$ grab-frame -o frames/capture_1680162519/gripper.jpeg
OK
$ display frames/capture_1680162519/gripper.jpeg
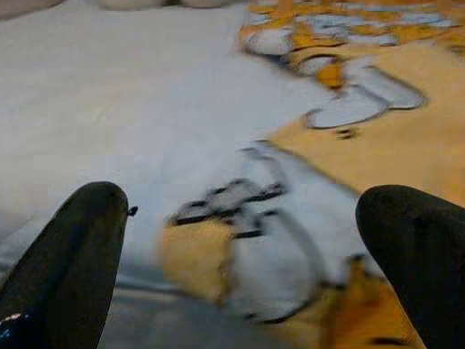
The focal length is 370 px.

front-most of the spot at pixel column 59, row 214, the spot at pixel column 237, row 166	the spot at pixel column 59, row 214
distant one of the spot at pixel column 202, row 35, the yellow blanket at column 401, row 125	the spot at pixel column 202, row 35
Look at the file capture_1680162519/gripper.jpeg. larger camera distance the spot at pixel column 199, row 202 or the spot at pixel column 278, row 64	the spot at pixel column 278, row 64
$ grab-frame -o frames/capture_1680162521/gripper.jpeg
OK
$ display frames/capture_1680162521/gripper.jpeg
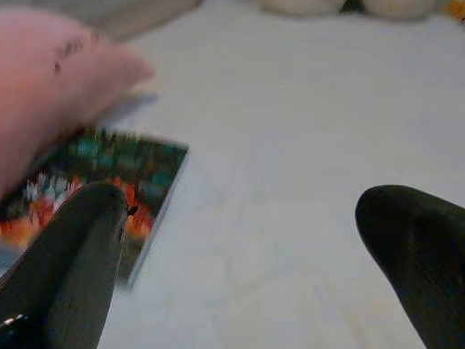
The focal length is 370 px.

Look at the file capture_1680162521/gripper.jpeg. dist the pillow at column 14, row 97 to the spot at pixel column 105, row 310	320mm
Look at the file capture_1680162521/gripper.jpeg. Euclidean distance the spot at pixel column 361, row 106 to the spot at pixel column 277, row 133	166mm
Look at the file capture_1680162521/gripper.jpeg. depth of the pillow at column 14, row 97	332mm
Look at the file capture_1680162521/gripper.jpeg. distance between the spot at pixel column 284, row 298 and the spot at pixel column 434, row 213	234mm
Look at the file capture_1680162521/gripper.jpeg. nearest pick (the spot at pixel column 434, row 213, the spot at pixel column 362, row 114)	the spot at pixel column 434, row 213
